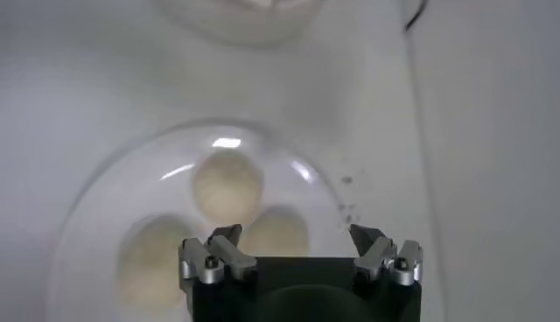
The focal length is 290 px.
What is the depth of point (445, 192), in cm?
42.0
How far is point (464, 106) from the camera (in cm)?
42.8
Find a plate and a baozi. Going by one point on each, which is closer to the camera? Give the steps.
Plate: pixel (96, 192), depth ≈ 30.5 cm
Baozi: pixel (227, 185), depth ≈ 34.1 cm
Comparison: 30.5 < 34.1
Answer: plate
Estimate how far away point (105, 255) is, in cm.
29.7
